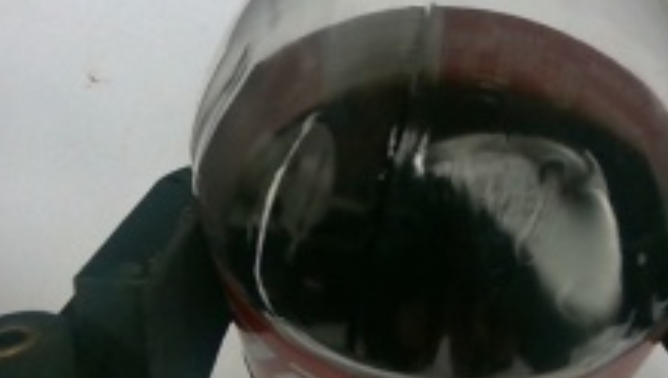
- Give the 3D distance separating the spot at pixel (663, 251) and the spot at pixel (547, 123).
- 21mm.
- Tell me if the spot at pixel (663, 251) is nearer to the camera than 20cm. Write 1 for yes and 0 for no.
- 1
